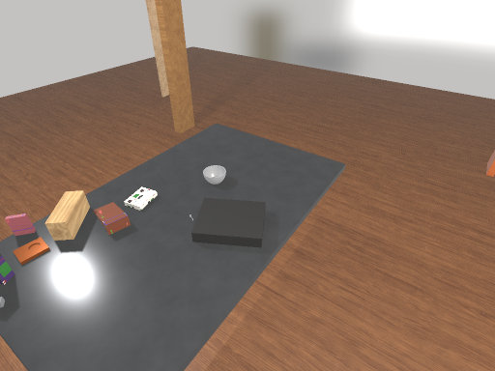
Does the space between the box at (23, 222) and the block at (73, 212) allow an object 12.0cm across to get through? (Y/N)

N

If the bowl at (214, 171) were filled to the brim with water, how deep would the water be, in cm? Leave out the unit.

4.0

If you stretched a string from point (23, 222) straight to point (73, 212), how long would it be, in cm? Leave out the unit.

15.0

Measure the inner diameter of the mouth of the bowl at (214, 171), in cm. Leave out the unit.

8.3

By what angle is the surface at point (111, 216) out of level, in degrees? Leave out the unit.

14

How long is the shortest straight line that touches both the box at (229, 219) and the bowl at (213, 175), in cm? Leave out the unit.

11.6

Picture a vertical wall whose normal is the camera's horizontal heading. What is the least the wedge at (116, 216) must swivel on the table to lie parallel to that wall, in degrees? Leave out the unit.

50

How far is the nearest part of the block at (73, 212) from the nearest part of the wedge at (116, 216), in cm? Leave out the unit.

1.6

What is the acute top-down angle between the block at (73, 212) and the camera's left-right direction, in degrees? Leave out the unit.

85

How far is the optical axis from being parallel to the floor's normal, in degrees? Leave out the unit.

54

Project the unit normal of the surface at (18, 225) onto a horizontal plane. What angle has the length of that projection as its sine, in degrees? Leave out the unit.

90

